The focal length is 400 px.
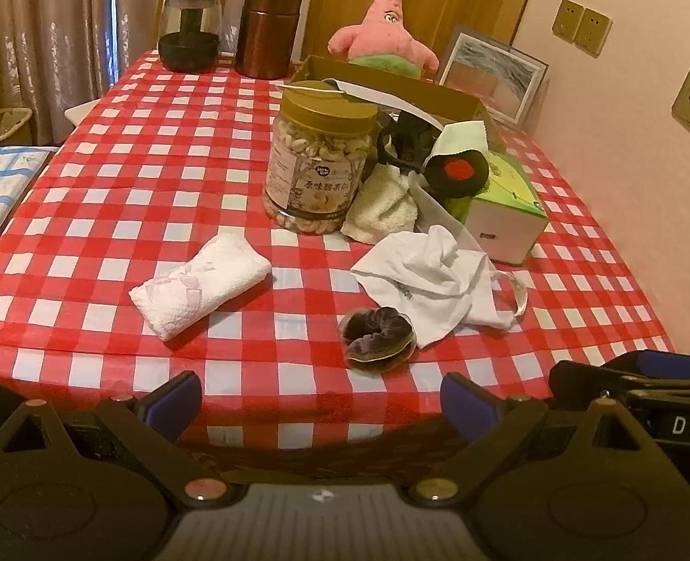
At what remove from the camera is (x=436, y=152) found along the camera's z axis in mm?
412

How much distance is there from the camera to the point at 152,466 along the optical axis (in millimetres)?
62

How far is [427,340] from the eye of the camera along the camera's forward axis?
1.100ft

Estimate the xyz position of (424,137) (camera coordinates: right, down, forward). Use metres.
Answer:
(0.091, -0.162, 0.423)

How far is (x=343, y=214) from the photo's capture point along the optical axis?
41.6 centimetres

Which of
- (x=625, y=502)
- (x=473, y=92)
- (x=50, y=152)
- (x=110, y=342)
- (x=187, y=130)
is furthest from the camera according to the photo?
(x=50, y=152)

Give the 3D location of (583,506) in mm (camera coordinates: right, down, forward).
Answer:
(41, 38, 49)

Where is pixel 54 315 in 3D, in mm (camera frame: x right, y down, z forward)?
(-247, 30, 269)

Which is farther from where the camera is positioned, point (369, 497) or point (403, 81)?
point (403, 81)

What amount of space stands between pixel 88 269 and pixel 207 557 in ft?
1.15

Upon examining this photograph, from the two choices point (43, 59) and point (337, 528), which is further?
point (43, 59)

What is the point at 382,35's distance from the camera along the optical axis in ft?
2.17

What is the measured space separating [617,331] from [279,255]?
0.42 meters

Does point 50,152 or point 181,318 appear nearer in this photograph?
point 181,318

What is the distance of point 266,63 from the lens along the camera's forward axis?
0.67 m

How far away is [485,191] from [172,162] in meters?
0.37

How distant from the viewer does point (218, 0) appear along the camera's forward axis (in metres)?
0.59

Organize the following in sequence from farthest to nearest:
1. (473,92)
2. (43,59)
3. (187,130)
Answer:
(43,59), (473,92), (187,130)

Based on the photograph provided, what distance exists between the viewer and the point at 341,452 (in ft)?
0.97

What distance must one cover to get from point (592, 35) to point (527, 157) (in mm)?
303

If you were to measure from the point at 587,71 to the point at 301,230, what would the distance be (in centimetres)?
65.2

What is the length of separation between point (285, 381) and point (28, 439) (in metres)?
0.23

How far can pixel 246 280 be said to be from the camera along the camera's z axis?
0.33m
